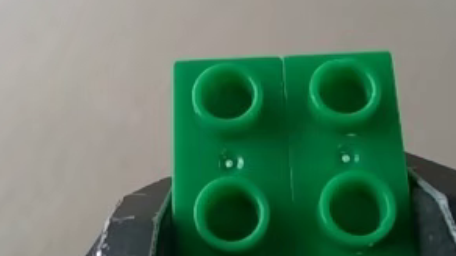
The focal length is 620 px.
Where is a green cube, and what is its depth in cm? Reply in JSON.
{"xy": [291, 177], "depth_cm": 8.6}
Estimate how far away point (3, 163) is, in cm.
17.5
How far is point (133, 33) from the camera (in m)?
0.202
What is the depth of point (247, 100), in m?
0.093
